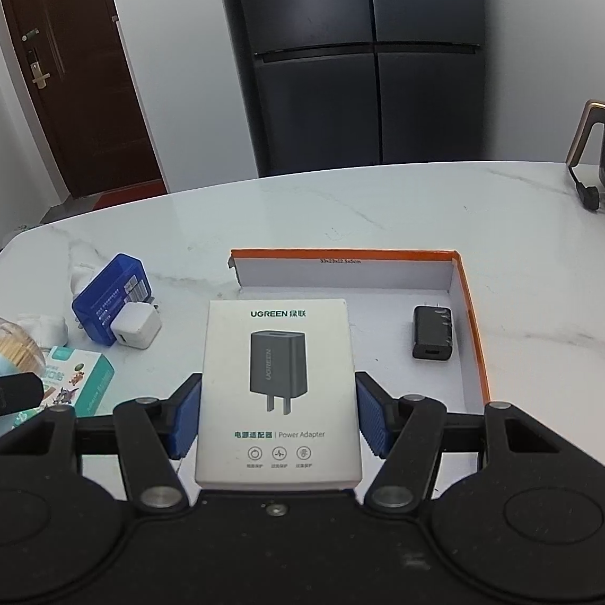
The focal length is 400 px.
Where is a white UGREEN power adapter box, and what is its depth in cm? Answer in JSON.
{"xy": [278, 397], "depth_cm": 12.4}
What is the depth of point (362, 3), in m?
0.99
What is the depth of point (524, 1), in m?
0.77
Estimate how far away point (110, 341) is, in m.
0.39
